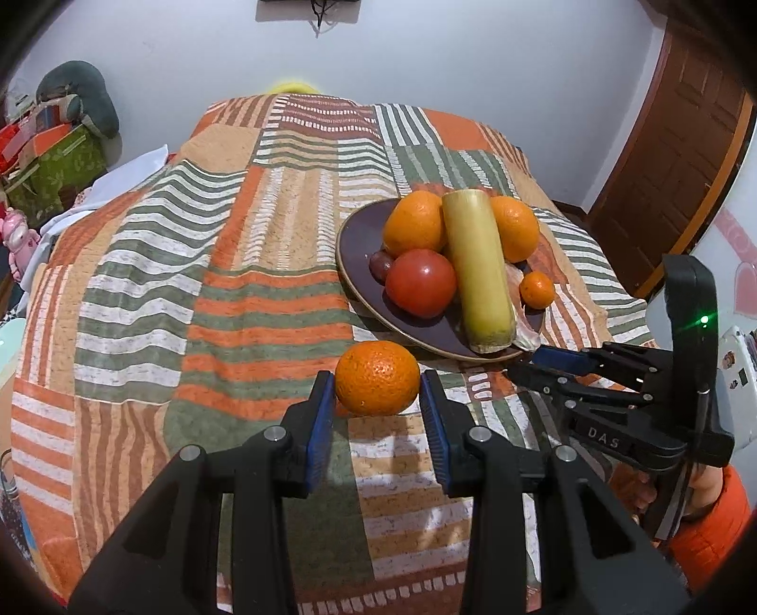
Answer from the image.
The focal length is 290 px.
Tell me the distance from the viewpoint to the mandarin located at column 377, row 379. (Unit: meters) About 0.107 meters.
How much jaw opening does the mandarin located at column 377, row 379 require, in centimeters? Maybe 3.4 centimeters.
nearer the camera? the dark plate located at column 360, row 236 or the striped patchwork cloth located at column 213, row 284 The nearer one is the striped patchwork cloth.
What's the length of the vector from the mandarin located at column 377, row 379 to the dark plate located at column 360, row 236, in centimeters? Straight line: 16.6 centimeters.
